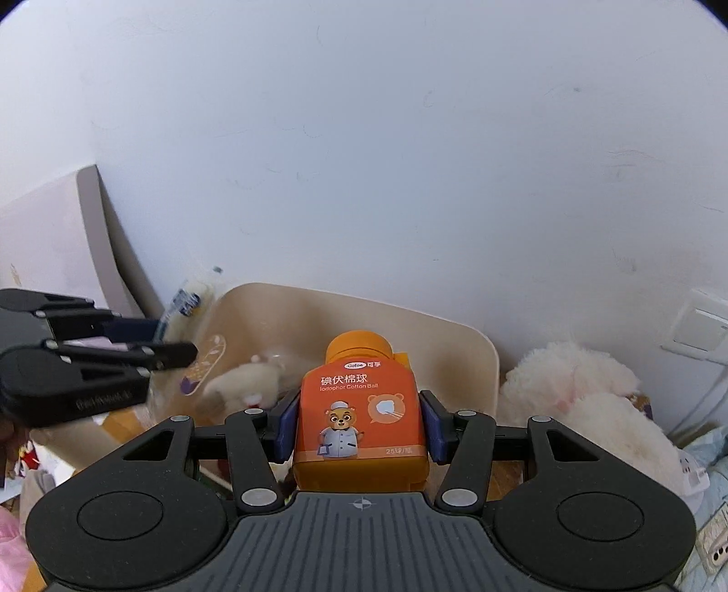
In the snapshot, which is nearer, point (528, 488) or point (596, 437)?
point (528, 488)

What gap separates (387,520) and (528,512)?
2.6 centimetres

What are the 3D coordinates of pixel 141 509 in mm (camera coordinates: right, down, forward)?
(-39, 36, 43)

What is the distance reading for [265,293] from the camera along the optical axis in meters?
0.37

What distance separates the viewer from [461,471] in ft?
0.21

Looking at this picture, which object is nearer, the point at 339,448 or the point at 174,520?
the point at 174,520

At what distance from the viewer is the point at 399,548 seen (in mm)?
43

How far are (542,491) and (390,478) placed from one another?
55mm

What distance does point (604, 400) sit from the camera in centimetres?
21.2

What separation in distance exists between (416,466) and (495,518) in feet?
0.16

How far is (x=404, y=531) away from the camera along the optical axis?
4.6 centimetres

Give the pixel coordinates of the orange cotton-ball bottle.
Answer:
[362,410]

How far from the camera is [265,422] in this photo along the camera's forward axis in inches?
3.71

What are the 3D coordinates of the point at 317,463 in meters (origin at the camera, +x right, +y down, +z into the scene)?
(-0.012, 0.047, 0.096)

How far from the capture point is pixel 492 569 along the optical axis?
0.118 ft

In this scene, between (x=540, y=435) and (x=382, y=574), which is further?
(x=540, y=435)

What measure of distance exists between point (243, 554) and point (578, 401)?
0.913 feet

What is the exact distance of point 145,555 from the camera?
0.03 m
